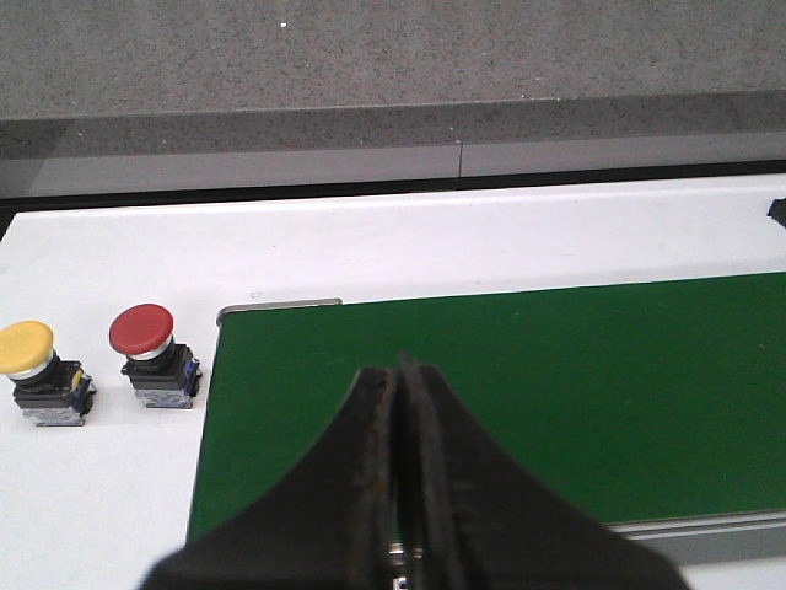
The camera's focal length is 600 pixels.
Operator: Estimate the red button at [143, 326]'s real width, not how big it looks in the image.
Robot: 4 centimeters
Operator: Distance of the red button at [143, 326] from the lens?
Robot: 37 centimeters
Operator: Measure how far the yellow button at [26, 341] and the red button at [143, 326] are from each other.
Robot: 7 centimeters
Operator: Please tell me the depth of the yellow button at [26, 341] as seen from the camera.
Robot: 36 centimeters
